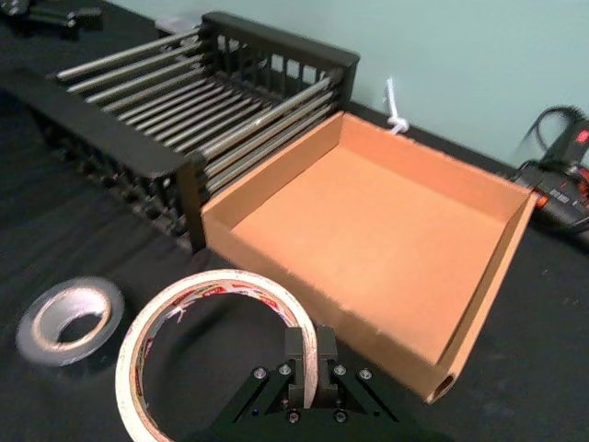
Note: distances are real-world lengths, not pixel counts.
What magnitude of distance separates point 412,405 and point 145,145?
237 mm

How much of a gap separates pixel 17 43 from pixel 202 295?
63.3 cm

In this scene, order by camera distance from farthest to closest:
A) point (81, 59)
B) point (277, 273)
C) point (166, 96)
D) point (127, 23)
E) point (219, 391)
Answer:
point (127, 23) → point (81, 59) → point (166, 96) → point (277, 273) → point (219, 391)

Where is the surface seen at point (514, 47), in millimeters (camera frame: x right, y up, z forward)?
(211, 173, 346)

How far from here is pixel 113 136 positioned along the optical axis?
0.247 metres

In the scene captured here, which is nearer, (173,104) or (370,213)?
(370,213)

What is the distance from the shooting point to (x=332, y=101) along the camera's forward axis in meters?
0.374

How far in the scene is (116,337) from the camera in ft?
0.723

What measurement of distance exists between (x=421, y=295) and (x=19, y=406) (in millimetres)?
266

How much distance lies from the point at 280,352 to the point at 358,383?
0.317 feet

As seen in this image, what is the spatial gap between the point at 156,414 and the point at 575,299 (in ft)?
1.007

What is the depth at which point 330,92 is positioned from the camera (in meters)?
0.363

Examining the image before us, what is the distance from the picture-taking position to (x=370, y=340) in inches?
8.67

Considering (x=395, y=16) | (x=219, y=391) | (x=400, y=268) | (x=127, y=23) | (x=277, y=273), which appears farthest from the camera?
(x=127, y=23)

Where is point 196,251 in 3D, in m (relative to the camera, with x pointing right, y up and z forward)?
(-0.080, -0.020, 0.288)

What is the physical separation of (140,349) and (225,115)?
0.309m

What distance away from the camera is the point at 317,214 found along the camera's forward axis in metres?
0.327

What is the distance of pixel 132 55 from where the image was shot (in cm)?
37.9

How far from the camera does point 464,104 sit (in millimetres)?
403

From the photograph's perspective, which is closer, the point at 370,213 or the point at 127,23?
the point at 370,213

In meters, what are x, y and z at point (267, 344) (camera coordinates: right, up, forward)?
(-0.019, -0.078, 0.239)

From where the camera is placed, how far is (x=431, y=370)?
0.198 metres

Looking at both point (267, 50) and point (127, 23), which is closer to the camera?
point (267, 50)
